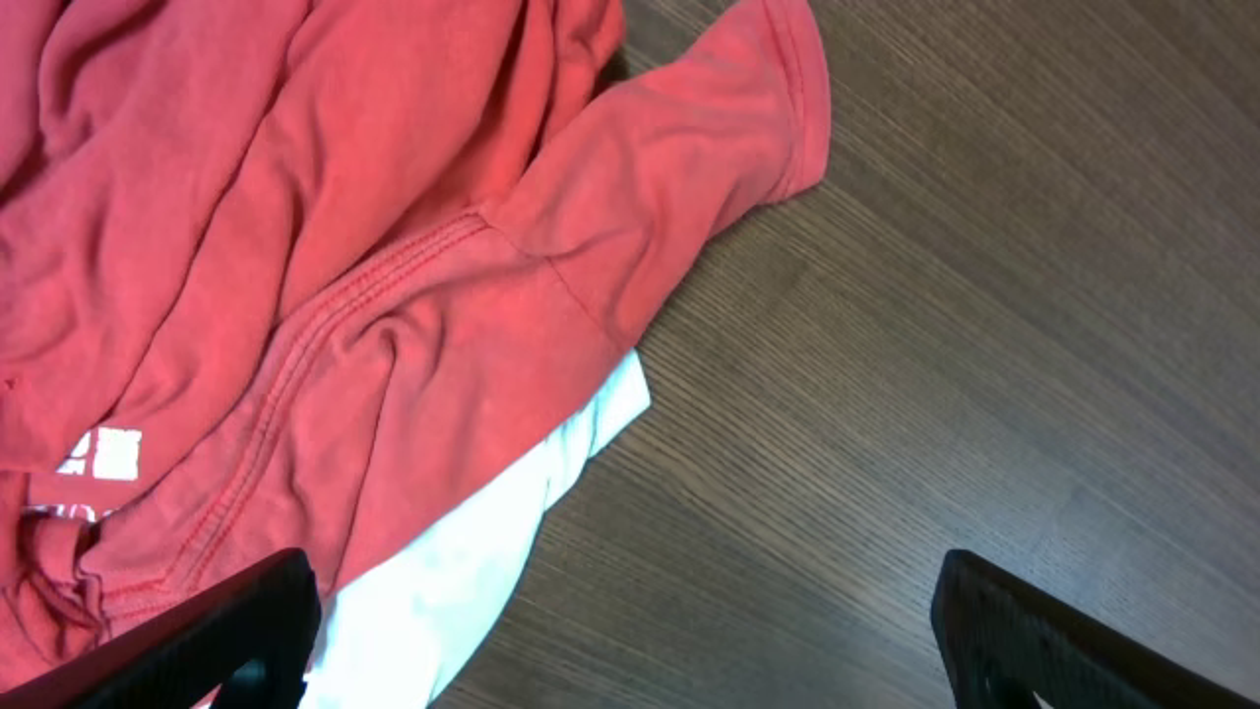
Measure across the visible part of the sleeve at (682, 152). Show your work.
Real size: about 5.6 cm
Endpoints: (624, 86), (738, 216)
Size in pixels = sqrt((738 - 624)^2 + (216 - 86)^2) = 173 px
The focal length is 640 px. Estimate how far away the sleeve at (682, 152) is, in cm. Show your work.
Distance = focal length * real size / size in pixels = 640 * 5.6 / 173 = 20.7 cm
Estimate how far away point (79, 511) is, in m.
0.176
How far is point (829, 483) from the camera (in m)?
0.251
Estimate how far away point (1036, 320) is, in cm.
26.9
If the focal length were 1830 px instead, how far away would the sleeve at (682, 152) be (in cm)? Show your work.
Distance = focal length * real size / size in pixels = 1830 * 5.6 / 173 = 59.2 cm
